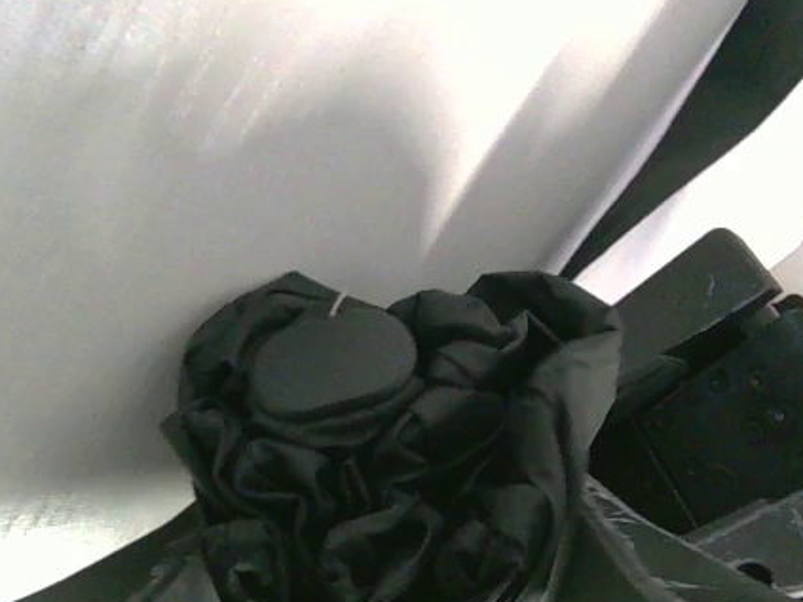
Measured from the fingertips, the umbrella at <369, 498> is 4.3 cm away.
